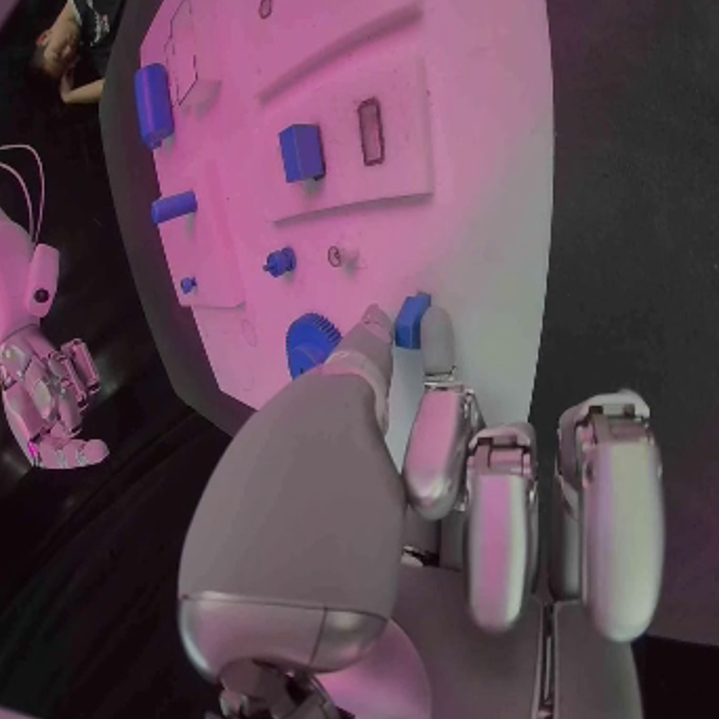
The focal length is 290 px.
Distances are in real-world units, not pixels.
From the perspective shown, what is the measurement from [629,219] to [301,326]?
0.625 feet

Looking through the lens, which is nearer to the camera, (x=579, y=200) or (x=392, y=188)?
(x=579, y=200)

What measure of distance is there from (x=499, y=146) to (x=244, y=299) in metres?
0.221

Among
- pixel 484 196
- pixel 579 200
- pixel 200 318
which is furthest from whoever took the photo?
pixel 200 318

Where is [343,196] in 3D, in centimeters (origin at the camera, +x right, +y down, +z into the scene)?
(-0.9, -6.9, 14.3)

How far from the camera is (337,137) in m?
0.131

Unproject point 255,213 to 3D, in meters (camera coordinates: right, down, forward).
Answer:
(-0.078, -0.087, 0.198)

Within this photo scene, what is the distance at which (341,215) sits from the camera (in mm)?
157

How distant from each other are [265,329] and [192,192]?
0.396ft

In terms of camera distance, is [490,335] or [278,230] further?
[278,230]

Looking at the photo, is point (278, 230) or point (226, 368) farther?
point (226, 368)

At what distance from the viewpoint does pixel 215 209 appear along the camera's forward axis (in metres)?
0.213

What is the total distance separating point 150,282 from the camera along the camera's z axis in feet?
1.454

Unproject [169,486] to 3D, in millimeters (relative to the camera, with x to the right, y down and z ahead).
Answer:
(-622, 307, 772)

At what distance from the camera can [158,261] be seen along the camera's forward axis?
1.242 ft

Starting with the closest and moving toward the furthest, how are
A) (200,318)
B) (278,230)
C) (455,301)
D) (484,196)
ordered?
(484,196)
(455,301)
(278,230)
(200,318)

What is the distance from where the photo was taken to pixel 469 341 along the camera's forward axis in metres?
0.139

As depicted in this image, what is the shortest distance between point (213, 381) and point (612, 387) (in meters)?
0.453

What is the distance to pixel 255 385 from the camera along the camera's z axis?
306 mm

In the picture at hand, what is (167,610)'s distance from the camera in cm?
48.3

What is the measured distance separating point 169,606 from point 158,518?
0.849 feet

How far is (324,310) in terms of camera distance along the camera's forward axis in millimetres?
194
